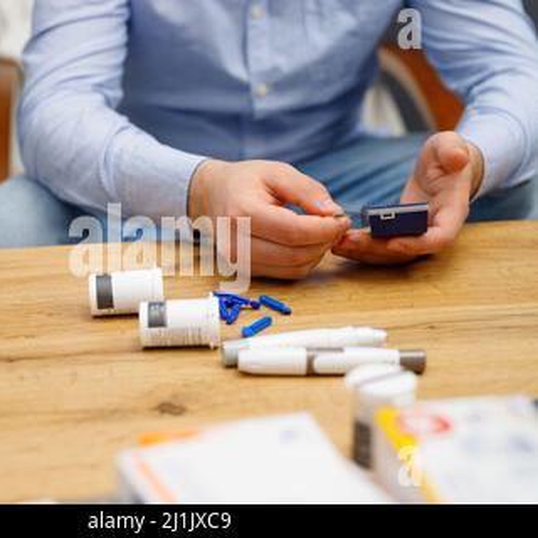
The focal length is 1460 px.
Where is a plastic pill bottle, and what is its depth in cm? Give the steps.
Pixel: (374, 399)
Opposite edges: (353, 459), (390, 365)
Size in the image = √((390 − 353)² + (459 − 365)²) = 101 px
True size ≈ 5.5 cm
Depth = focal length × true size ÷ size in the image = 1460 × 5.5 ÷ 101 = 79.5 cm
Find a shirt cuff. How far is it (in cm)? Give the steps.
Pixel: (157, 180)
Opposite edges: (123, 200), (205, 157)
Size in the image = √((205 − 123)² + (200 − 157)²) = 93 px
True size ≈ 7.0 cm
Depth = focal length × true size ÷ size in the image = 1460 × 7.0 ÷ 93 = 109.9 cm
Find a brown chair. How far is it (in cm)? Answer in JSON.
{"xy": [7, 86], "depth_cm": 153.4}
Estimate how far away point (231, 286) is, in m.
1.000
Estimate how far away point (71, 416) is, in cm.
85.3
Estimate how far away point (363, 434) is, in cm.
79.6
